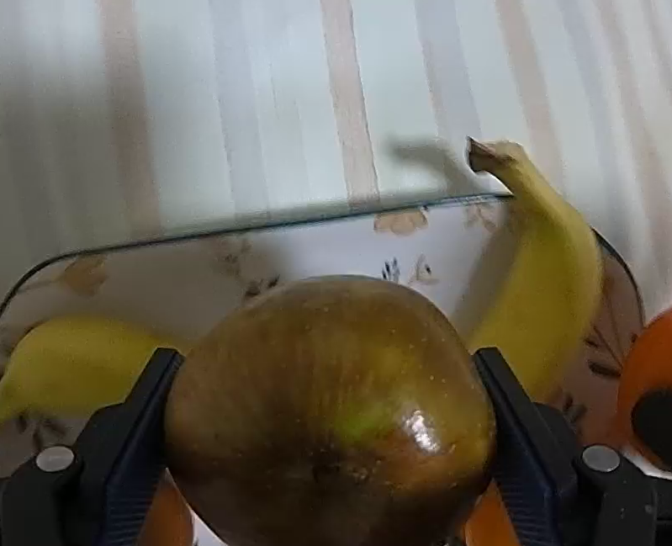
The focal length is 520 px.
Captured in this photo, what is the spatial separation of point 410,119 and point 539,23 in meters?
0.076

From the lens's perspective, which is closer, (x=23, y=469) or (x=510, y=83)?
(x=23, y=469)

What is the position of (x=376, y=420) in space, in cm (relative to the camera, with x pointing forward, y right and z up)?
(8.0, 0.6, -2.3)

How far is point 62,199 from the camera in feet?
0.534

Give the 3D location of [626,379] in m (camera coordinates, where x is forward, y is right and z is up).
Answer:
(0.143, 0.091, -0.036)

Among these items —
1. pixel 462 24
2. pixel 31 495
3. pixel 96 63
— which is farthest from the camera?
pixel 462 24

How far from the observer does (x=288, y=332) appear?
87mm

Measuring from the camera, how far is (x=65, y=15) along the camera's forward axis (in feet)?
0.472

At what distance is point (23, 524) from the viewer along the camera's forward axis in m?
0.061

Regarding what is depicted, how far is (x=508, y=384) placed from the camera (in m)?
0.101

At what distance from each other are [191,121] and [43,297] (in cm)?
8.2

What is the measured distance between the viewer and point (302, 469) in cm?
8.0

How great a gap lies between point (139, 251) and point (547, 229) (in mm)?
138

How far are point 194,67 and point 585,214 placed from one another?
16.4 centimetres

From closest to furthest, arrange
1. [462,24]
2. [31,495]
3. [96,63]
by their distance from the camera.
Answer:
[31,495] < [96,63] < [462,24]

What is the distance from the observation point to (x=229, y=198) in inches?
6.88

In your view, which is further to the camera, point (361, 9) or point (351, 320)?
point (361, 9)

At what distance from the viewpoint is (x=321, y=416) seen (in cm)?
8.0

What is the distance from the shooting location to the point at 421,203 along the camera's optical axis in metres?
0.180

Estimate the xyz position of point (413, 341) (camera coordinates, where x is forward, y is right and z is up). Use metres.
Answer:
(0.088, 0.013, -0.012)

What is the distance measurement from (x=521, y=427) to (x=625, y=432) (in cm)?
7.5

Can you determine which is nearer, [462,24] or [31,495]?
[31,495]

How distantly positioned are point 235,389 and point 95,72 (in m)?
0.129
